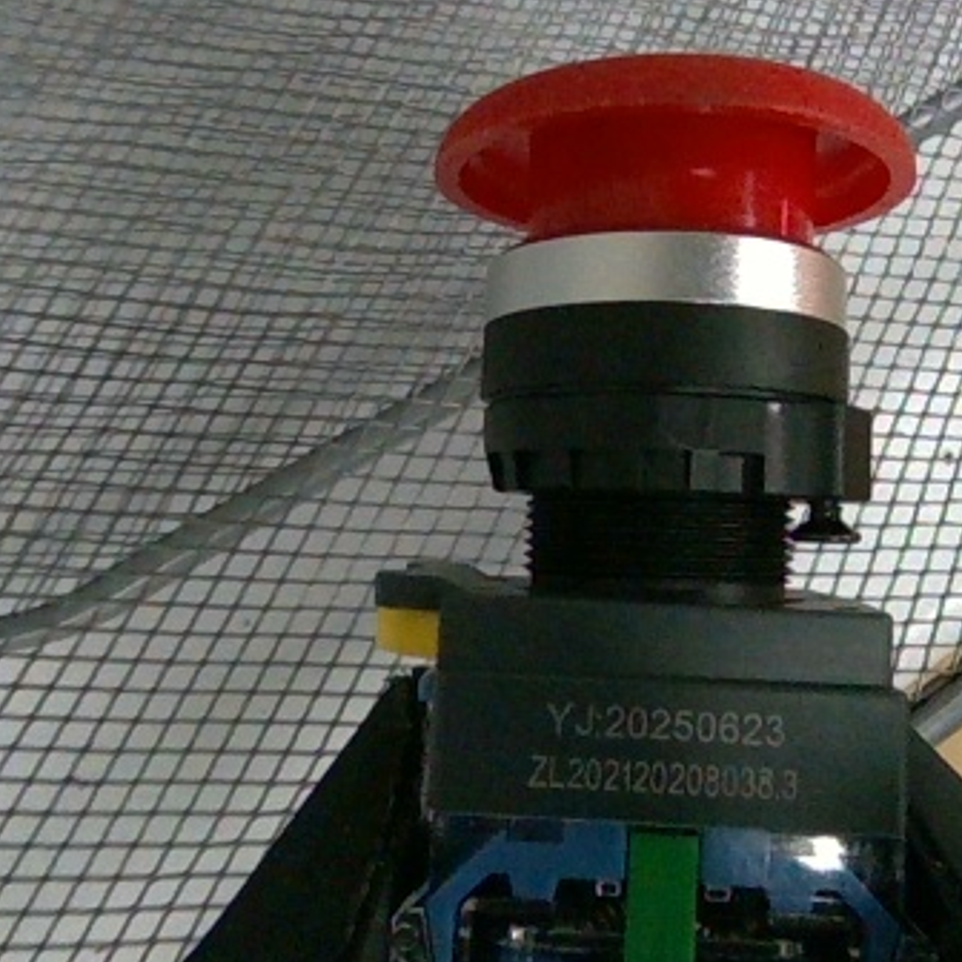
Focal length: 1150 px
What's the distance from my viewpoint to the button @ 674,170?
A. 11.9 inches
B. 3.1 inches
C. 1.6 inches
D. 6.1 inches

B.

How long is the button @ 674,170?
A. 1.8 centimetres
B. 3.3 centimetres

B.

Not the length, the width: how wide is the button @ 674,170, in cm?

1.2 centimetres.

